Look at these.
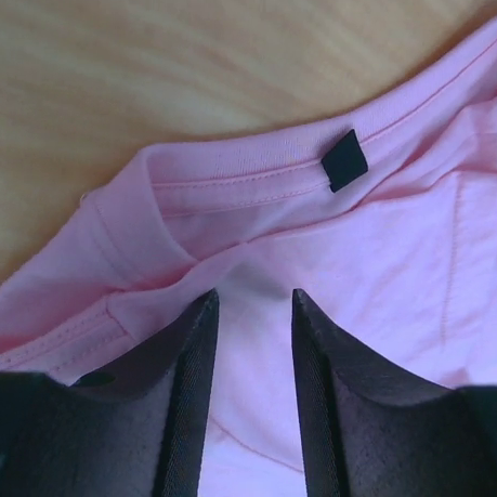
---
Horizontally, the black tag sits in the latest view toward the right.
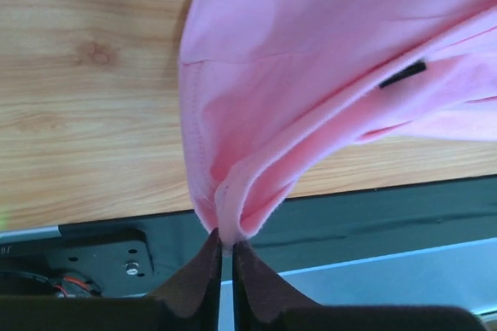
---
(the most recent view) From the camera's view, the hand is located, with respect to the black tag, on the left.
